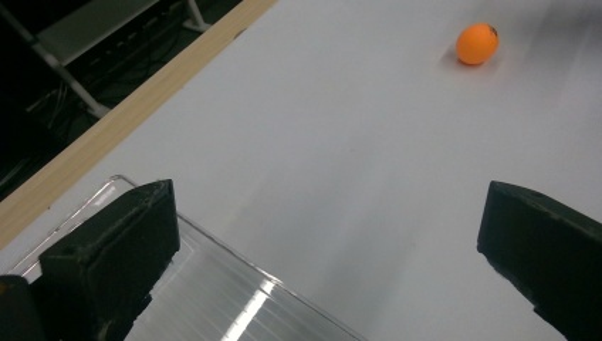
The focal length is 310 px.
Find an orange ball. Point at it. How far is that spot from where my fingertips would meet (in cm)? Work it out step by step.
Where the fingertips would meet: at (327, 191), depth: about 11.4 cm
Orange ball: at (477, 41), depth: about 31.3 cm
Ahead = object depth - fingertip depth = 31.3 - 11.4 = 19.9 cm
Right of the fingertips: about 17.1 cm
Down from the fingertips: about -13.9 cm
Distance = sqrt(ahead^2 + right^2 + down^2) = sqrt(19.9^2 + 17.1^2 + (-13.9)^2) = 29.7 cm
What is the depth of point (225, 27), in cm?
52.2
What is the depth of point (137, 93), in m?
0.465
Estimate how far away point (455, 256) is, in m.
0.232
